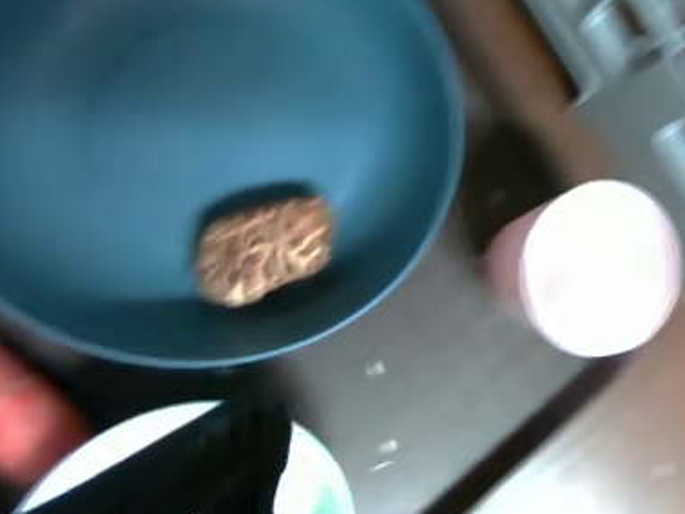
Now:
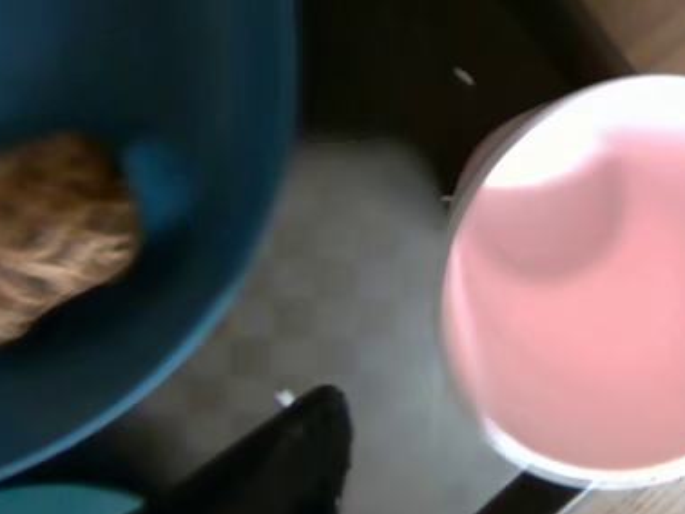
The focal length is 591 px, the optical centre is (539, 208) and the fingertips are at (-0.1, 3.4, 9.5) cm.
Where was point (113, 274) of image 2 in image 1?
[319, 268]
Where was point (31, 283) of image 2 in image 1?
[286, 265]
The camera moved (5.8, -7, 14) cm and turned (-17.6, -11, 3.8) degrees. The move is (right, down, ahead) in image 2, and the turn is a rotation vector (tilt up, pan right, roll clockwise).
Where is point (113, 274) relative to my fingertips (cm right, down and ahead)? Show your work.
Match in image 1: (319, 268)
Lens distortion: small
Without the rotation = (319, 268) rotated by (17.6, 11, -3.8) degrees = (438, 96)
Disparity in x = 438 - 113 = 325 px
Pixels from centre = 438 - 539 = -101 px
Depth = (focal length * move right - pixels from centre * move ahead) / disparity = (591 * 5.8 - (-101) * 14) / 325 = (3427.8 - (-1414)) / 325 = 4841.8 / 325 = 14.9 cm
Right of the camera ~ -10.9 cm
Down from the camera ~ 1.7 cm
Offset = (right, down, depth) - fingertips = (-10.9, 1.7, 14.9) - (-0.1, 3.4, 9.5) = (-10.8, -1.7, 5.4) cm
If I closed now, would that point be between the fingertips? no
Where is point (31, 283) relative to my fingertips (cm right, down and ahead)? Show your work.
Match in image 1: (286, 265)
Lens distortion: small
Without the rotation = (286, 265) rotated by (17.6, 11, -3.8) degrees = (408, 95)
Disparity in x = 408 - 31 = 377 px
Pixels from centre = 408 - 539 = -131 px
Depth = (focal length * move right - pixels from centre * move ahead) / disparity = (591 * 5.8 - (-131) * 14) / 377 = (3427.8 - (-1834)) / 377 = 5261.8 / 377 = 14.0 cm
Right of the camera ~ -12.2 cm
Down from the camera ~ 1.8 cm
Offset = (right, down, depth) - fingertips = (-12.2, 1.8, 14.0) - (-0.1, 3.4, 9.5) = (-12.1, -1.6, 4.5) cm
If I closed now, would that point be between the fingertips? no
